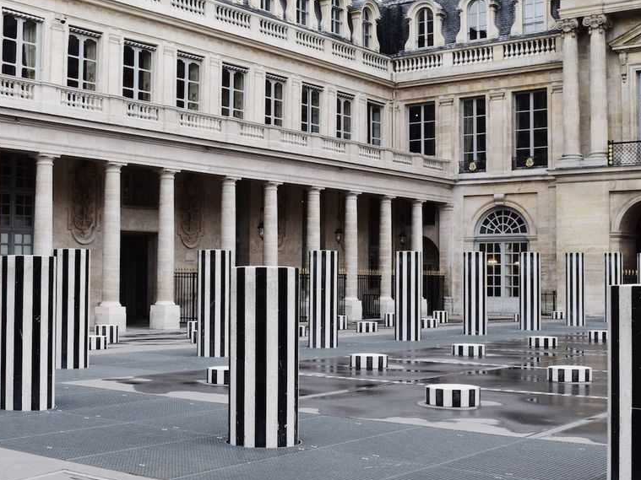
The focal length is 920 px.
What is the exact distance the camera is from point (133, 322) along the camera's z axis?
34.9 meters

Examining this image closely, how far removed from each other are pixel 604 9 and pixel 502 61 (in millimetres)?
5225

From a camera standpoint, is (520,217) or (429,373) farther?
(520,217)

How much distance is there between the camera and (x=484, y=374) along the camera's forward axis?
16417mm

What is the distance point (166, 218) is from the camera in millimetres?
31634

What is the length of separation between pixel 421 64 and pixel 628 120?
10435 millimetres

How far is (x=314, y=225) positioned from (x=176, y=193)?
560 cm

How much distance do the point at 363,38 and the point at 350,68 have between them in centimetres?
342

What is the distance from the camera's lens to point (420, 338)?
1024 inches

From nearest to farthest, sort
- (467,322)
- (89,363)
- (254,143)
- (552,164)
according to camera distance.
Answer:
1. (89,363)
2. (467,322)
3. (254,143)
4. (552,164)

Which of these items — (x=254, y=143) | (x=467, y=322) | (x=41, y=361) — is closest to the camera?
(x=41, y=361)

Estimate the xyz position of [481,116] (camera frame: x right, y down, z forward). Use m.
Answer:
(7.62, -5.86, 44.59)

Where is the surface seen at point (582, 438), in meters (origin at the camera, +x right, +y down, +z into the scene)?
(2.75, 2.09, 9.99)

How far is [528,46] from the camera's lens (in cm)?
4300

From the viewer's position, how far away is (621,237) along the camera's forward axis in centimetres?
3972

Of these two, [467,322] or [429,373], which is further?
[467,322]

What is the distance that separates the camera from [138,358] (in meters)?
19.1

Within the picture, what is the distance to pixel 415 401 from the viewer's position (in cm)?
1271

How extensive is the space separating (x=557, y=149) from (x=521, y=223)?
3.80m

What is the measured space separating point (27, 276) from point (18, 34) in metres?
20.0

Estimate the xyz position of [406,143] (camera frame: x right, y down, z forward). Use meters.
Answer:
(4.25, -4.79, 46.33)

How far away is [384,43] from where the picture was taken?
47.3 metres

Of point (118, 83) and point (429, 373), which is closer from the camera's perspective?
point (429, 373)
